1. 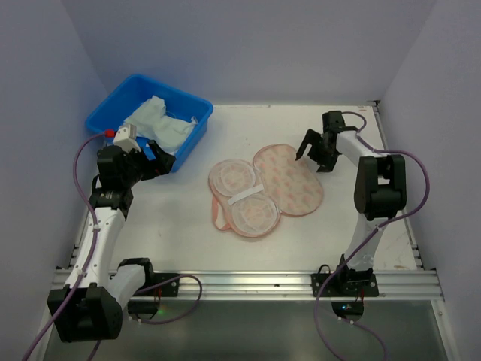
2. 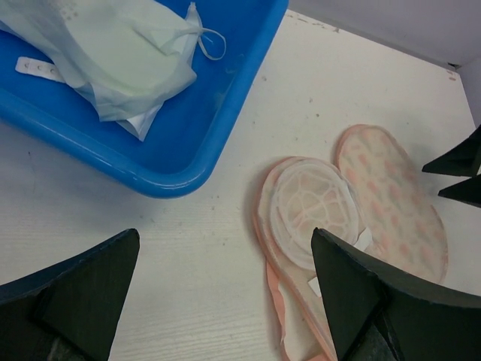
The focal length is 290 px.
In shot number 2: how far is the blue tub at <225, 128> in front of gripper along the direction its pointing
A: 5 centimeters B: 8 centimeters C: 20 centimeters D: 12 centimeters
D
